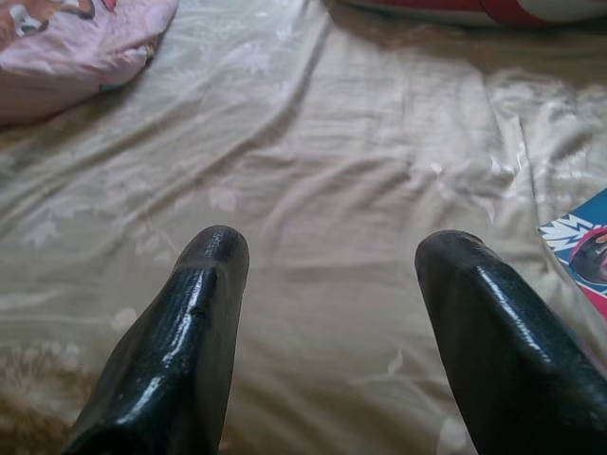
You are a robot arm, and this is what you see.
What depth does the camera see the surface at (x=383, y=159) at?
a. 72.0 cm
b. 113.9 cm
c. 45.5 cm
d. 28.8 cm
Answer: c.
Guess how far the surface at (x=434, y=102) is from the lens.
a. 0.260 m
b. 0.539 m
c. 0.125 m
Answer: b.
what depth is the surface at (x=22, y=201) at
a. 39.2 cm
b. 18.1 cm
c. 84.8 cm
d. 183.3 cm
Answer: a.
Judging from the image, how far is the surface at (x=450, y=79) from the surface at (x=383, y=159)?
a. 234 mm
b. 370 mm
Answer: a.
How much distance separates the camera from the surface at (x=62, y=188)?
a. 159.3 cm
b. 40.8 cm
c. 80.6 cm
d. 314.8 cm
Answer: b.
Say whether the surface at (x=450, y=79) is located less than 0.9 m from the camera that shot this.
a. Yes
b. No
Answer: a.
